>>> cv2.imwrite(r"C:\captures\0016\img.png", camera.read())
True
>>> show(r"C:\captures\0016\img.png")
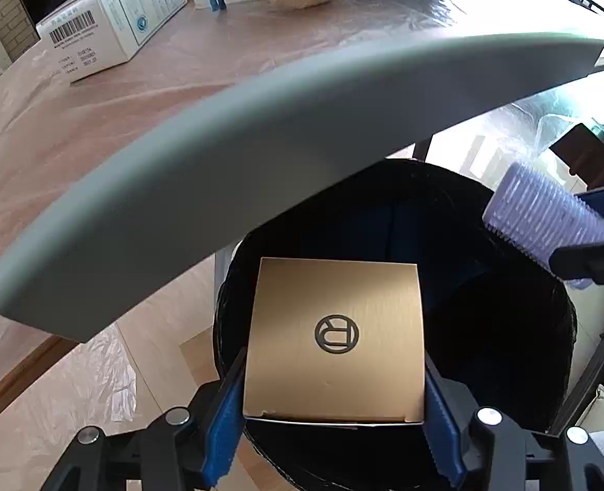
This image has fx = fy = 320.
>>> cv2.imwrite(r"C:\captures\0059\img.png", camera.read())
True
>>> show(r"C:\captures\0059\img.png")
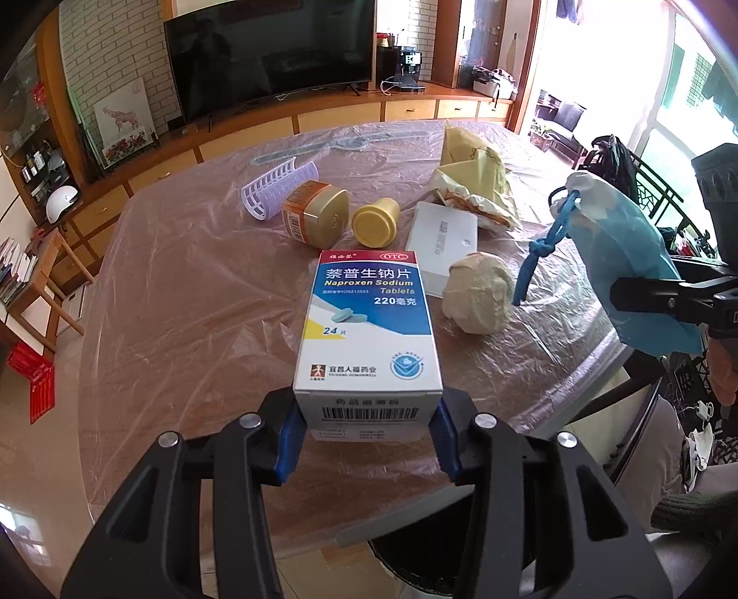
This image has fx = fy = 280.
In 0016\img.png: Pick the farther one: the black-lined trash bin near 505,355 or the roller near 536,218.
the black-lined trash bin
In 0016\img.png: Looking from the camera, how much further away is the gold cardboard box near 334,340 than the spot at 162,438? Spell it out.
three centimetres
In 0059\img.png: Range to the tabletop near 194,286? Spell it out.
twenty centimetres
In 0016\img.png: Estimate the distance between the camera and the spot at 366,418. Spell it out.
eight centimetres
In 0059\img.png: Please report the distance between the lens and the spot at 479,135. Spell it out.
forty-one centimetres
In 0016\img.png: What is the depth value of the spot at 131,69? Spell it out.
ten centimetres
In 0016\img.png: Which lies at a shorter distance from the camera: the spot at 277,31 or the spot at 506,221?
the spot at 277,31
